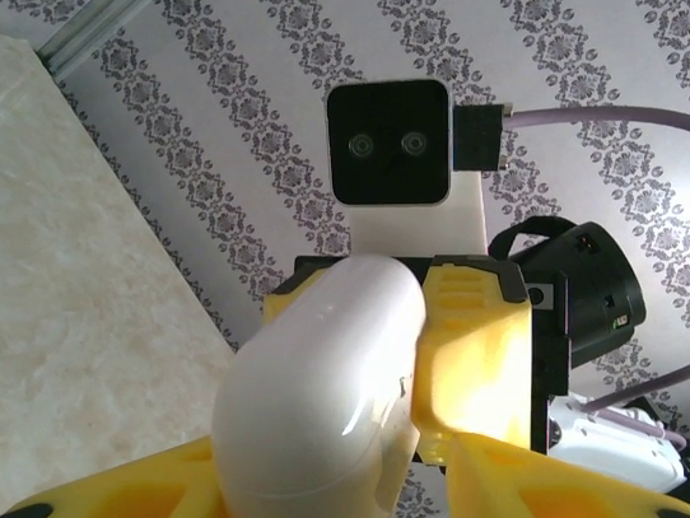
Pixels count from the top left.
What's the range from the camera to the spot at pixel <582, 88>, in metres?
0.656 metres

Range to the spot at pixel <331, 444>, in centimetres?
6.0 centimetres

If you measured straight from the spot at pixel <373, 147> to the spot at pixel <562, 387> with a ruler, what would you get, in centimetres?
10.1 centimetres

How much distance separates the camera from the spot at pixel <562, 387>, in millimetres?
162 millimetres

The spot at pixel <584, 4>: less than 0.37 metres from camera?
No

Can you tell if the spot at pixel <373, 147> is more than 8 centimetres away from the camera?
Yes

